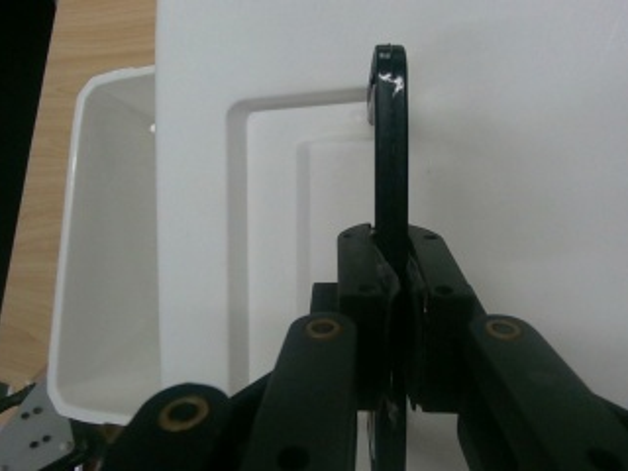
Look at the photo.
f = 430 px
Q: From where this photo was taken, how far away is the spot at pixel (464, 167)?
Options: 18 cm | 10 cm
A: 10 cm
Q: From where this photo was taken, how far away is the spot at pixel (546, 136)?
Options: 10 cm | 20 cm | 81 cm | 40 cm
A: 10 cm
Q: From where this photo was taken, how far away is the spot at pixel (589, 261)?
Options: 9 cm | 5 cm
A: 9 cm
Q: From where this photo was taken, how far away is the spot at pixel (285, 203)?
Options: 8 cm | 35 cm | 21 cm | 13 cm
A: 13 cm
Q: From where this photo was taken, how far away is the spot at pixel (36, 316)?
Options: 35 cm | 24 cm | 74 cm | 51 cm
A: 51 cm
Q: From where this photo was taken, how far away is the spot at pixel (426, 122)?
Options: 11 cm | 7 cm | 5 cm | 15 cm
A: 11 cm
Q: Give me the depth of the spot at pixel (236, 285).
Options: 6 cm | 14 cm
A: 14 cm
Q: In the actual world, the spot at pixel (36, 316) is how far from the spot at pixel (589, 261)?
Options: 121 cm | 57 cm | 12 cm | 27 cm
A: 57 cm
